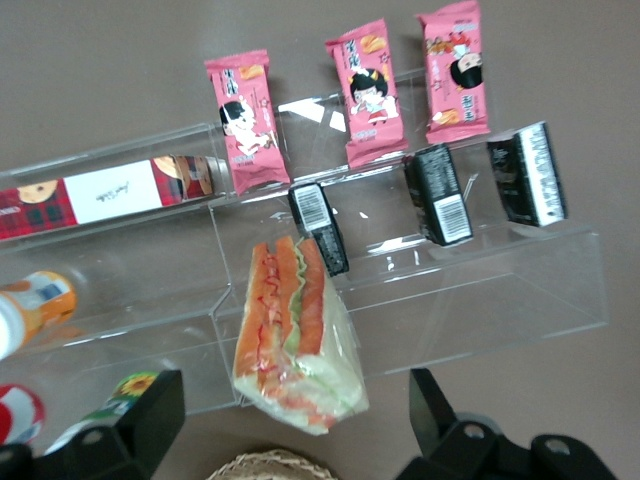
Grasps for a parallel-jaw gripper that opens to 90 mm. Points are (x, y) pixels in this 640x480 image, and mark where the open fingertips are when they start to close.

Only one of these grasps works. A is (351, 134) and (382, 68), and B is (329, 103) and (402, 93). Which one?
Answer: B

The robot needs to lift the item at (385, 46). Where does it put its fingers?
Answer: [[332, 109], [401, 93]]

